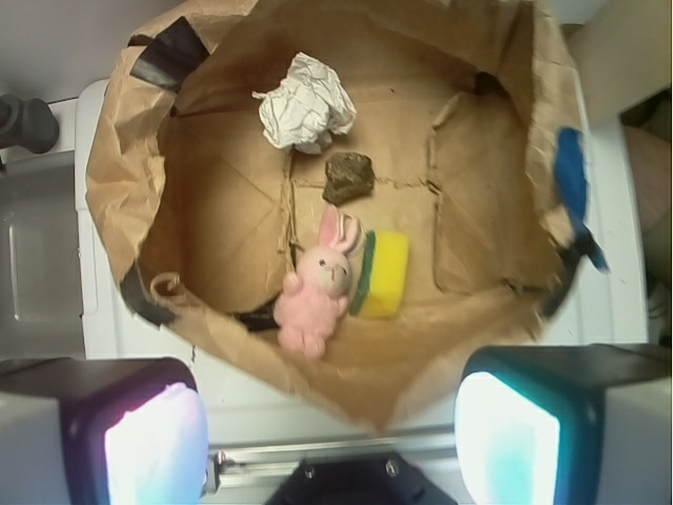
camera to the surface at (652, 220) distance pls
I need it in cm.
36.3 cm
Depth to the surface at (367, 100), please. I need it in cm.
26.3 cm
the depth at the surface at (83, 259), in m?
0.266 m
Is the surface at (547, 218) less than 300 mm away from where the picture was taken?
Yes
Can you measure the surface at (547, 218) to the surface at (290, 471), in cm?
24.1 cm
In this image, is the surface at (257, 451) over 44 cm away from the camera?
No
